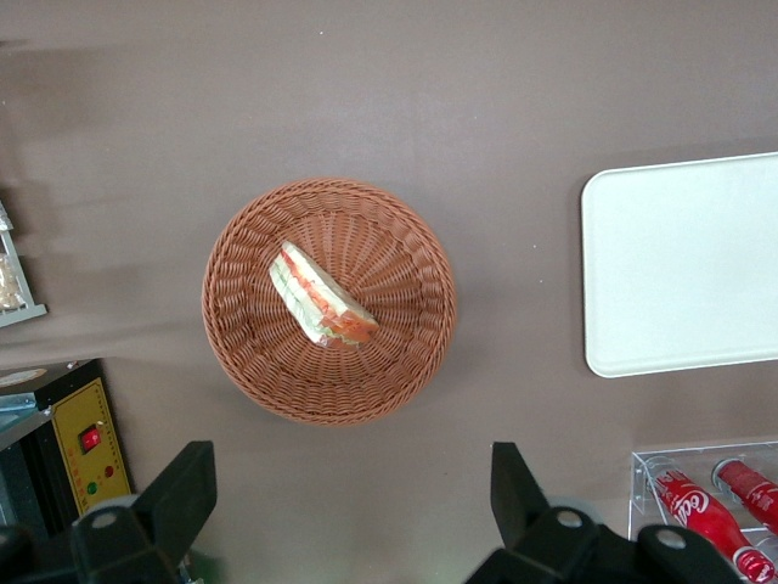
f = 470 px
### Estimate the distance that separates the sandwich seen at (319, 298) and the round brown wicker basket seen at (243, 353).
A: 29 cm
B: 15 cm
B

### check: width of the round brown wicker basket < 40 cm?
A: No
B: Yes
B

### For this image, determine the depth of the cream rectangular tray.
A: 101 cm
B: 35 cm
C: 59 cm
C

